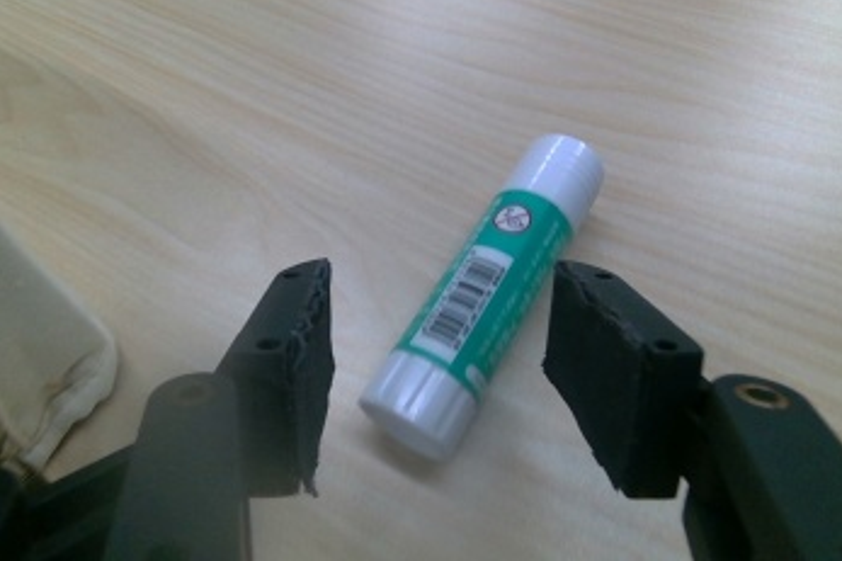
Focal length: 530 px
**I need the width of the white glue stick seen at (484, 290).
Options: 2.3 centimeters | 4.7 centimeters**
2.3 centimeters

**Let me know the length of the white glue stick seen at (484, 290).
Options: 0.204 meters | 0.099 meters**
0.099 meters

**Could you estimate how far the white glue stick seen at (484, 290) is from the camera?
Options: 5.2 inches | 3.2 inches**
5.2 inches

